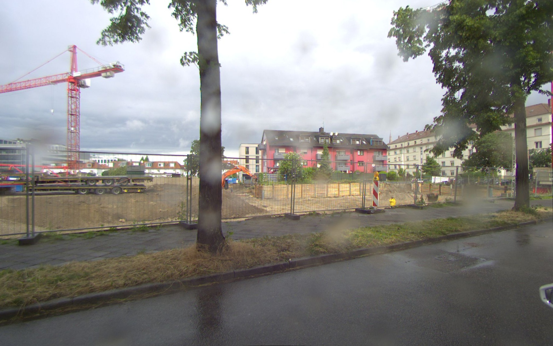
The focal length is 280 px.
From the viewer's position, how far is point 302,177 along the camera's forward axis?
179 ft

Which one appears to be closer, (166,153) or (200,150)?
(200,150)

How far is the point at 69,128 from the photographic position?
249 ft

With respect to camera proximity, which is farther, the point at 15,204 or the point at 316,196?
the point at 316,196

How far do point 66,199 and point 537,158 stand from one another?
76227 millimetres

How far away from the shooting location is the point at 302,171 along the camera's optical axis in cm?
5450

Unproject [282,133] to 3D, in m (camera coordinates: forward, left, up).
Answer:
(73.68, -1.02, 10.28)

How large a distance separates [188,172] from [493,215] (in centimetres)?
1081

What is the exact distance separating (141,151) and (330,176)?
5617 centimetres

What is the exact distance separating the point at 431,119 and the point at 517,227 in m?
5.64

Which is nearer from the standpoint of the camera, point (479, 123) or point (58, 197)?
point (479, 123)

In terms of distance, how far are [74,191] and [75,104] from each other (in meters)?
62.9

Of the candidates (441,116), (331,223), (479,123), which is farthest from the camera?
(441,116)

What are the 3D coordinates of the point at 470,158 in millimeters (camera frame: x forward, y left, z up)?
(59002, -39972, 3302)

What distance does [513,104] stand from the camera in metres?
10.4

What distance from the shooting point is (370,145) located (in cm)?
7680

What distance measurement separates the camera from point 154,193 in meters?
29.5

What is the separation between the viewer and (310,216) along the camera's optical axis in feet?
31.7

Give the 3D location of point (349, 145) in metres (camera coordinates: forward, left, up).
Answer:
(76.30, -19.09, 7.69)

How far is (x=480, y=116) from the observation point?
35.4ft

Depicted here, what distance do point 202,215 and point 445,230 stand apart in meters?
6.51

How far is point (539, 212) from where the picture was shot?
11.1 m

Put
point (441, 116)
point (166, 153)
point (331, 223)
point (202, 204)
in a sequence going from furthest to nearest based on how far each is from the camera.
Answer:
point (441, 116) > point (331, 223) > point (166, 153) > point (202, 204)
